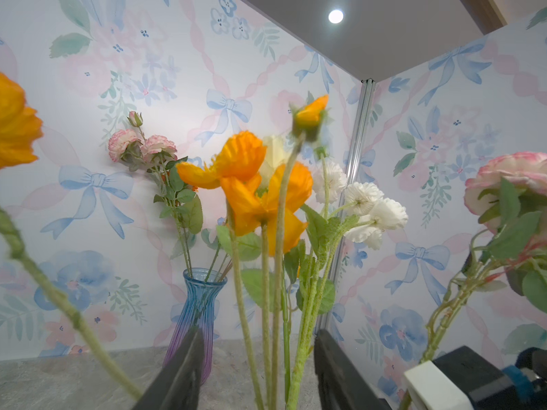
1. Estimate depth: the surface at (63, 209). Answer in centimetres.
Approximately 48.1 centimetres
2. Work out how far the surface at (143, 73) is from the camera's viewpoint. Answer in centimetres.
Approximately 55.3 centimetres
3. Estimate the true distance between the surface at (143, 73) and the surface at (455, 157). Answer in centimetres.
Approximately 84.8 centimetres
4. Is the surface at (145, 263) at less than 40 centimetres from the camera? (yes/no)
No
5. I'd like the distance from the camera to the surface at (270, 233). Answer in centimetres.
Approximately 13.4 centimetres
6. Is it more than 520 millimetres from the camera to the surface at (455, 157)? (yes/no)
Yes
